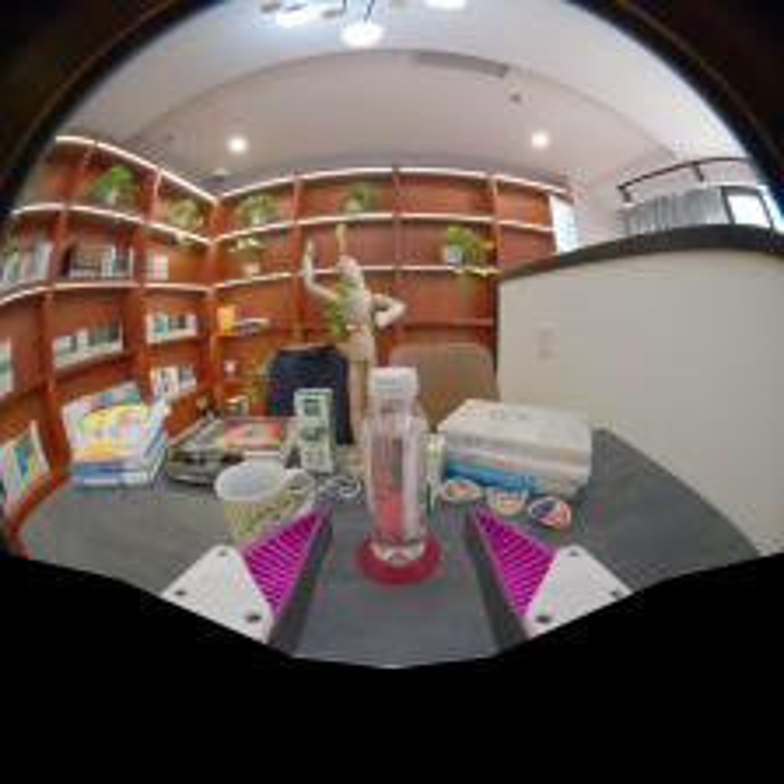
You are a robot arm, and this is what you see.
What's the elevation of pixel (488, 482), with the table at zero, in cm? It's 0 cm up.
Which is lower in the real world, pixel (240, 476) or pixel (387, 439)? Pixel (240, 476) is lower.
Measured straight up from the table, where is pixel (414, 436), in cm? It's 15 cm up.
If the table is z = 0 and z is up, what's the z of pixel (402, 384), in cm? It's 19 cm up.
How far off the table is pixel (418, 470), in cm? It's 12 cm up.
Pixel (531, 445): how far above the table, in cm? Its height is 7 cm.
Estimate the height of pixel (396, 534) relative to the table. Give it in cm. Its height is 5 cm.
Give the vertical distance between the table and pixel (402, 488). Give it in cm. Its height is 10 cm.
